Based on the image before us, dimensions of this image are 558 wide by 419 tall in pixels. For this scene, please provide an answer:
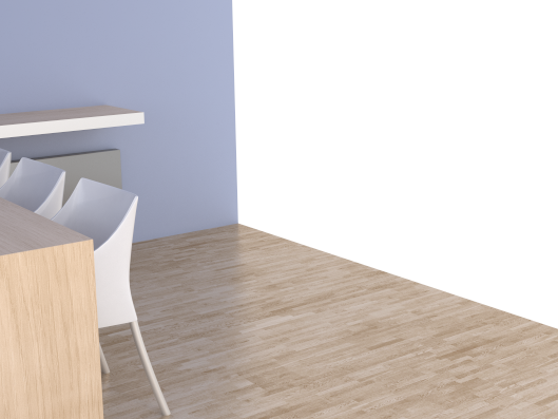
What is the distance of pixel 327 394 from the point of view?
347 cm

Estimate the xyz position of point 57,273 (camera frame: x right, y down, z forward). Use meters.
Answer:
(-0.67, 0.19, 2.85)

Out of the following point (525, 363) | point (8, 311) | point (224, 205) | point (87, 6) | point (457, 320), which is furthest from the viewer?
point (224, 205)

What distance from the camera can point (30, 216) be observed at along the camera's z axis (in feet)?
10.5

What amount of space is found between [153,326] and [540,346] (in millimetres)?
1684

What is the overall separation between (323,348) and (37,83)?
2312 millimetres

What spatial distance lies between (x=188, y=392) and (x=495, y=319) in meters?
1.50

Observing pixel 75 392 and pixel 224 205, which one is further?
pixel 224 205

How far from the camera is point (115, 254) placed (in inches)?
123

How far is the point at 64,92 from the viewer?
523cm

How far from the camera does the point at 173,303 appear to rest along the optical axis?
4.53m

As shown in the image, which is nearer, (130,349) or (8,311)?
(8,311)

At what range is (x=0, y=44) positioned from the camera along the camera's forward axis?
498 cm

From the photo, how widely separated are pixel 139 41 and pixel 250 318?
1987 millimetres

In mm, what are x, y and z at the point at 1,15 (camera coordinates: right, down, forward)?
(-1462, -1024, 4950)

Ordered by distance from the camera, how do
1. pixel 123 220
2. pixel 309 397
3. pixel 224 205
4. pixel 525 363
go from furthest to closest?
pixel 224 205, pixel 525 363, pixel 309 397, pixel 123 220

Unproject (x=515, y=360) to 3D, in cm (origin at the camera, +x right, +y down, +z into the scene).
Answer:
(95, 60, 374)

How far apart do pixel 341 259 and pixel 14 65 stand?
206cm

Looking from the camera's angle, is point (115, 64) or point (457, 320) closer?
point (457, 320)

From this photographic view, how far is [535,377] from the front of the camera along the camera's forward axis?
358 centimetres

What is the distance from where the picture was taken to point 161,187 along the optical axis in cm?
570

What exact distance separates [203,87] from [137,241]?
1.02 m

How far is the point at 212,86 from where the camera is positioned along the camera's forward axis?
5787mm
